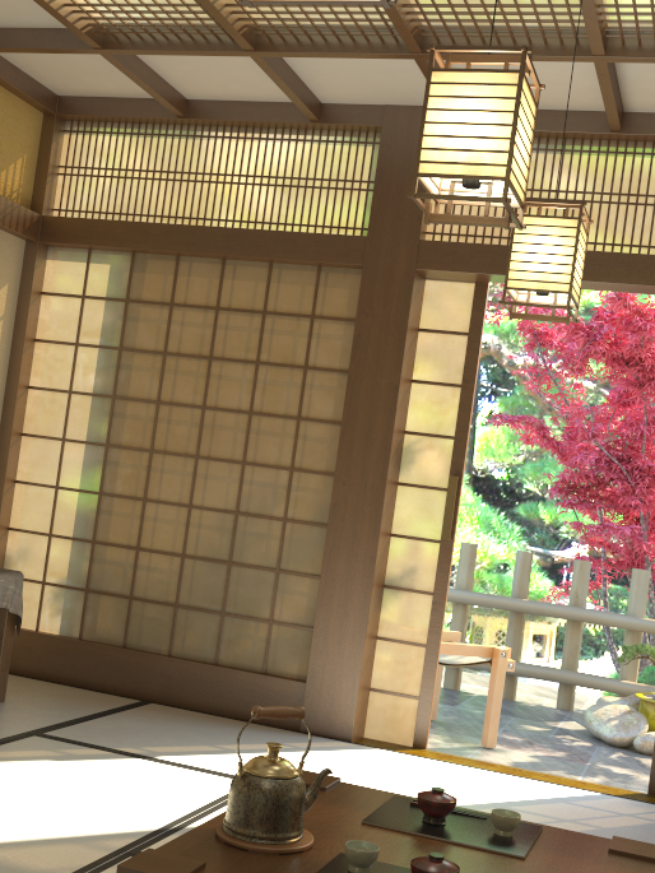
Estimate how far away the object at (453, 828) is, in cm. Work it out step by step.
Endpoints: (377, 807), (534, 843)
Real size ≈ 40.1 cm
Size in pixels = √((534 − 377)² + (843 − 807)²) = 161 px
Focal length ≈ 1130 px
Depth = focal length × real size ÷ size in pixels = 1130 × 40.1 ÷ 161 = 281.4 cm
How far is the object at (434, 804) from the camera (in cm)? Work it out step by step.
Endpoints: (416, 804), (456, 804)
Real size ≈ 9.9 cm
Size in pixels = 456 − 416 = 40 px
Depth = focal length × real size ÷ size in pixels = 1130 × 9.9 ÷ 40 = 279.7 cm
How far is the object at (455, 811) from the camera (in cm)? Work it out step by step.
Endpoints: (409, 803), (489, 815)
Real size ≈ 21.2 cm
Size in pixels = √((489 − 409)² + (815 − 803)²) = 81 px
Depth = focal length × real size ÷ size in pixels = 1130 × 21.2 ÷ 81 = 295.8 cm
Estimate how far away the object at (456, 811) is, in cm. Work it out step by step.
Endpoints: (409, 803), (489, 815)
Real size ≈ 20.9 cm
Size in pixels = √((489 − 409)² + (815 − 803)²) = 81 px
Depth = focal length × real size ÷ size in pixels = 1130 × 20.9 ÷ 81 = 291.6 cm
